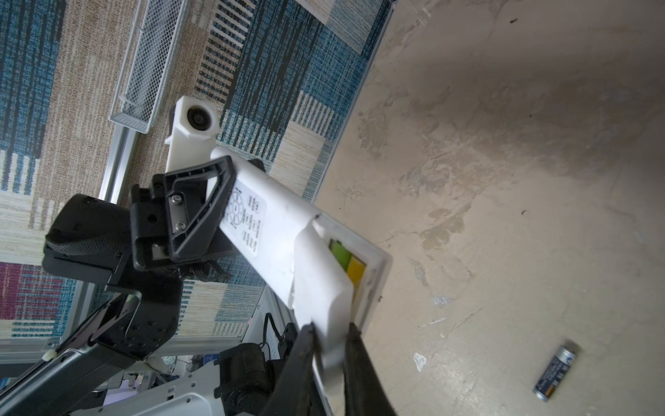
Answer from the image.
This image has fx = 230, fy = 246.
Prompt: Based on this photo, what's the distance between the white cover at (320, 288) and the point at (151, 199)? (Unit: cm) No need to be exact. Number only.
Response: 18

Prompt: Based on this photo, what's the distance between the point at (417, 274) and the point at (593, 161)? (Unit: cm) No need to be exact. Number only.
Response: 19

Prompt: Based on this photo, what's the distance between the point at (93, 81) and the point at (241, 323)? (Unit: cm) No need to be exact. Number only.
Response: 65

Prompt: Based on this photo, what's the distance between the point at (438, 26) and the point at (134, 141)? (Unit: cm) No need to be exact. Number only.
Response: 58

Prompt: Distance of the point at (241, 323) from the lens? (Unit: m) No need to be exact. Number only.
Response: 0.73

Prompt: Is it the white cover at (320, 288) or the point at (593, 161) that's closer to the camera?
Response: white cover at (320, 288)

